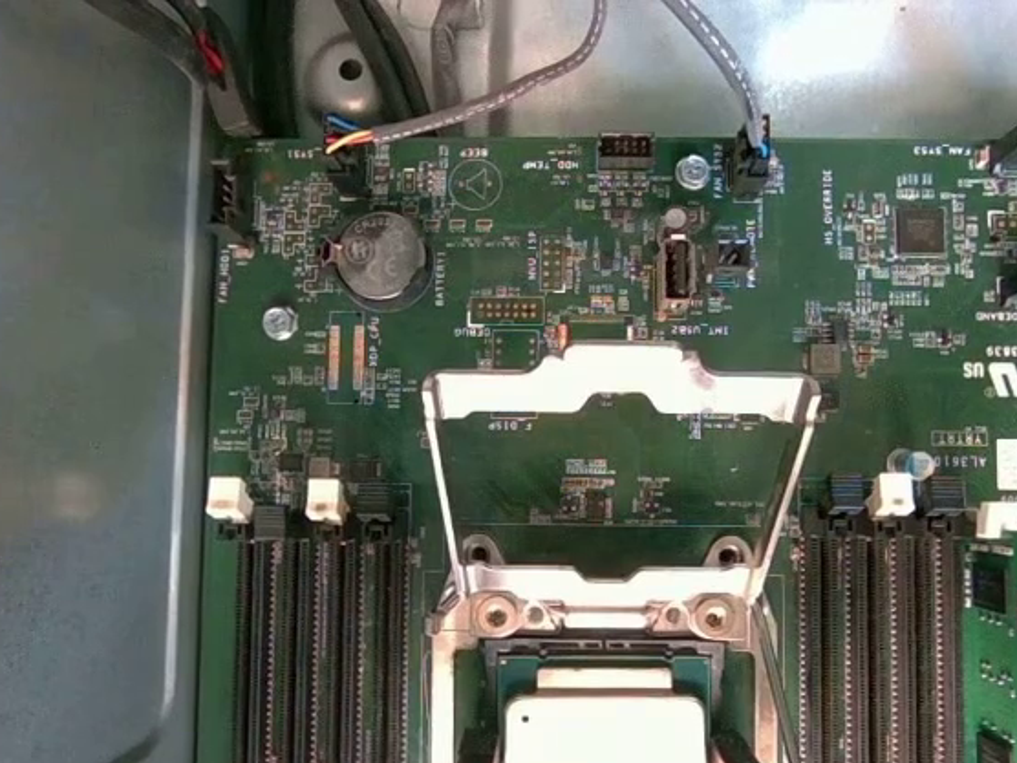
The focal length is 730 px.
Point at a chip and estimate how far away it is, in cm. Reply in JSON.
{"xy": [917, 224], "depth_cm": 16.4}
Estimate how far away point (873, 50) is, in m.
0.181
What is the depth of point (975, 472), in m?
0.160
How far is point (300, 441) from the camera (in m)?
0.164
